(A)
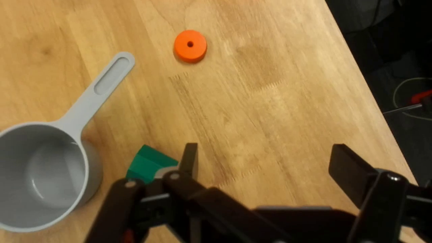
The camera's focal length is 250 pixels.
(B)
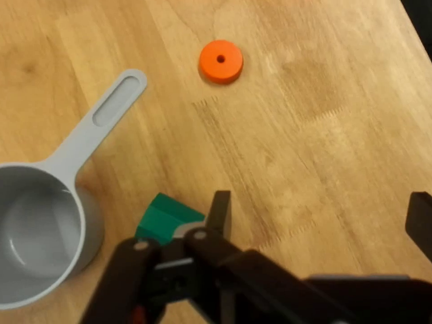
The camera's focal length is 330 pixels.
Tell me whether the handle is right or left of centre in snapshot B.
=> Left
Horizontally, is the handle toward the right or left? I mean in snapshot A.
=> Left
